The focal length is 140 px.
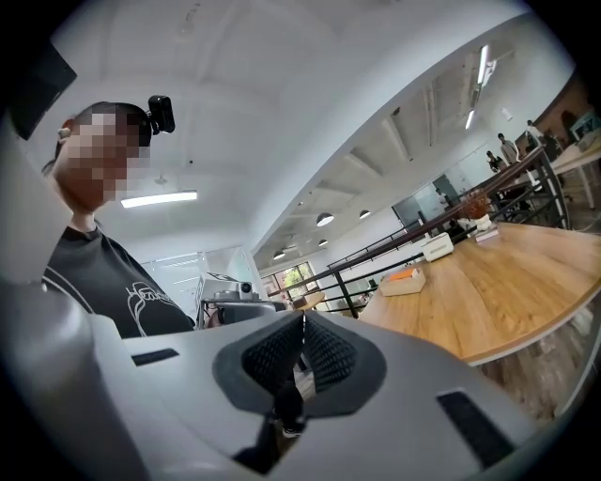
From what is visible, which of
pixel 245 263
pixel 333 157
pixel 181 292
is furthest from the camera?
pixel 245 263

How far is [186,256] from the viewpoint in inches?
103.34

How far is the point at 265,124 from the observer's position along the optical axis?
2.212m

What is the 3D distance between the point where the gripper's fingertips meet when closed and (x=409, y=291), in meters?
0.797

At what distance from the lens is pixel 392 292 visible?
703 mm

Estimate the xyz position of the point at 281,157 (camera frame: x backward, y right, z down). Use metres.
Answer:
(-2.319, -0.365, -1.457)

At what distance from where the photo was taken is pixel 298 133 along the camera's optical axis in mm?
1966

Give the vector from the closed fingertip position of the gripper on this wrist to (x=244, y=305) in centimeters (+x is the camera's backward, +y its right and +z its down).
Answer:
(-3.7, -5.7, 2.2)

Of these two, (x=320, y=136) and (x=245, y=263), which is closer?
(x=320, y=136)

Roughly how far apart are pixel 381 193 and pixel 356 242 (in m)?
2.783

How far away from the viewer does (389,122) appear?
111.61 inches

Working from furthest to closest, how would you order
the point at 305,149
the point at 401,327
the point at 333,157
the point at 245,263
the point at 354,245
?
the point at 354,245 > the point at 245,263 > the point at 305,149 > the point at 333,157 > the point at 401,327

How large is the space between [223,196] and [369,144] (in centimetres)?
459.6

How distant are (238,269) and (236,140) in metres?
2.886

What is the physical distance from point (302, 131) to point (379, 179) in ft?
17.422

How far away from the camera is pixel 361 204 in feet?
21.227

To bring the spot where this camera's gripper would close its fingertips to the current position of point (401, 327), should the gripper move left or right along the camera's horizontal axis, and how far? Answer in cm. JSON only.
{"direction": "right", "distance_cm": 37.7}

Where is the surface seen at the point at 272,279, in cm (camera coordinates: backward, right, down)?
(-619.8, -130.6, 185.7)

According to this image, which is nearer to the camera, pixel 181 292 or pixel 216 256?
pixel 181 292

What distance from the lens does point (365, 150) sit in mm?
3986

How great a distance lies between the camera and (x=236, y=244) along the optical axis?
11.064ft

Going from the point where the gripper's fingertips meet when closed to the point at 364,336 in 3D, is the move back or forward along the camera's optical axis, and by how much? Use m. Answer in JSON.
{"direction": "back", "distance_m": 0.046}

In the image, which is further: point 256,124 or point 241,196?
point 241,196

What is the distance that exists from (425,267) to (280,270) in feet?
19.871

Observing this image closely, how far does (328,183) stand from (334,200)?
1064mm

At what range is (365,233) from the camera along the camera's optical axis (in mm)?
6853

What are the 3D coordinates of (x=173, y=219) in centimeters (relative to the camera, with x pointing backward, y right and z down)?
(-265.9, -304.3, -45.6)
